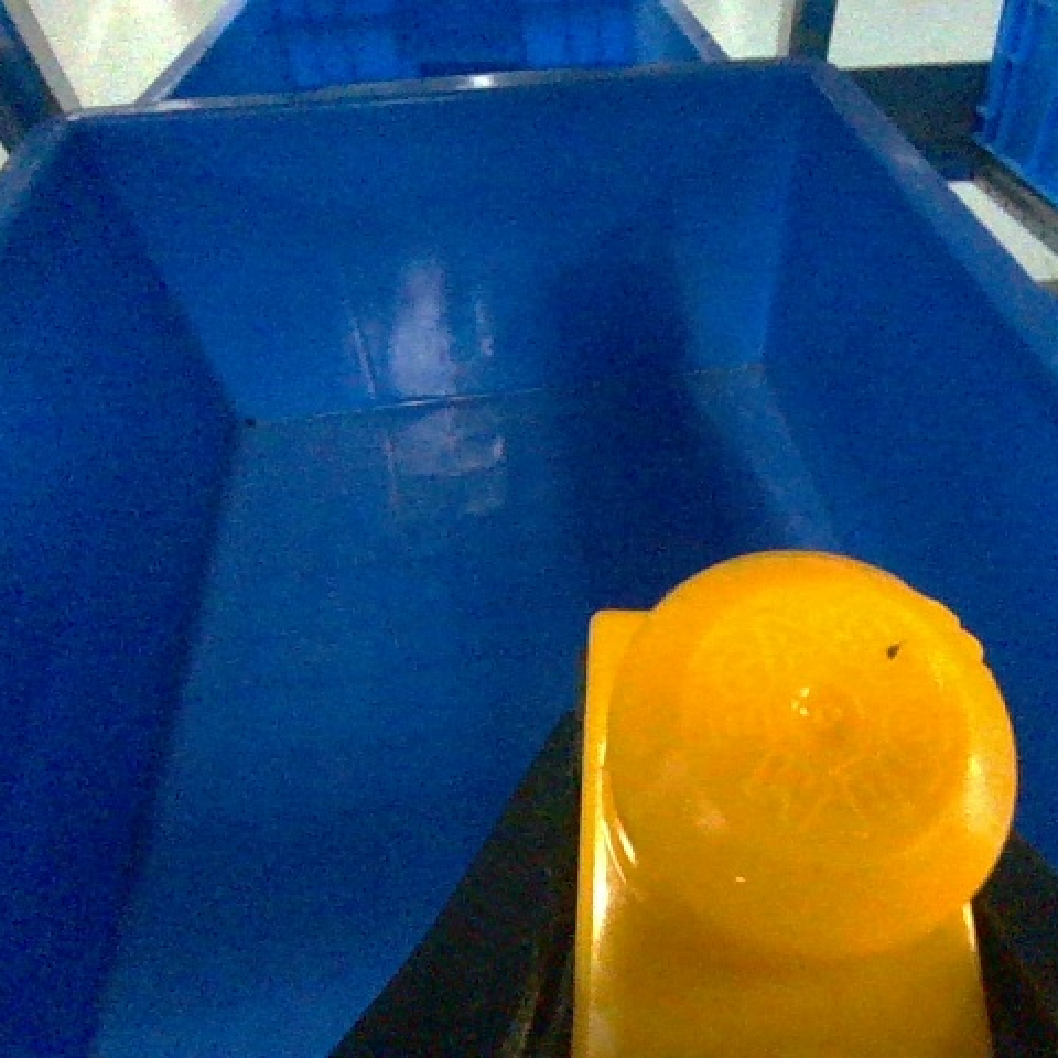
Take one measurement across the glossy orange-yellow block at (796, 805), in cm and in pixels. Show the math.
Physical span: about 3.3 cm
Opposite edges: (583, 805), (1012, 805)
Apparent span = 1012 - 583 = 429 px
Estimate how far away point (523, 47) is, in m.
0.761
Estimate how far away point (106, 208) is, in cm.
39.2
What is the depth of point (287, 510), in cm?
45.7
